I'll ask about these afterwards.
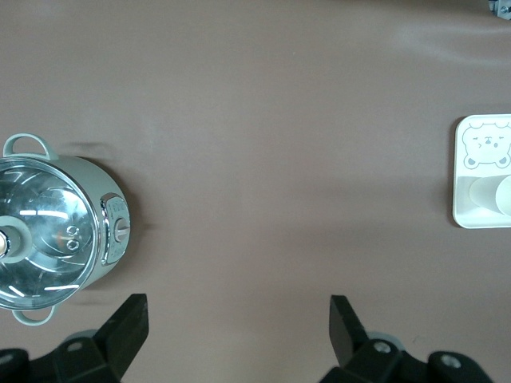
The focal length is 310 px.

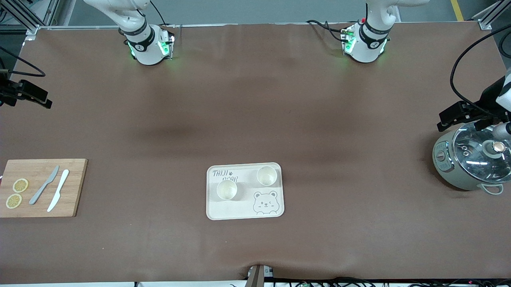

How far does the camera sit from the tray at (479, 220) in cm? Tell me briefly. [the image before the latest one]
Depth: 60.9 cm.
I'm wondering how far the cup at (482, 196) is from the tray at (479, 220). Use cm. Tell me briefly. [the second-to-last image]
I get 6.3 cm.
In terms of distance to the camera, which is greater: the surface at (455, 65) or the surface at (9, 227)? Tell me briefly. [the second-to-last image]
The surface at (455, 65) is deeper.
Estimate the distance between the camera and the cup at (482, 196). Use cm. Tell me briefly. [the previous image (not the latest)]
Around 57.3 cm.
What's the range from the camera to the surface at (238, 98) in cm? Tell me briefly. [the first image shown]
Close to 58.8 cm.
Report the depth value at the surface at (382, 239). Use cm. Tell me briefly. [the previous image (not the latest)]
About 61.8 cm from the camera.
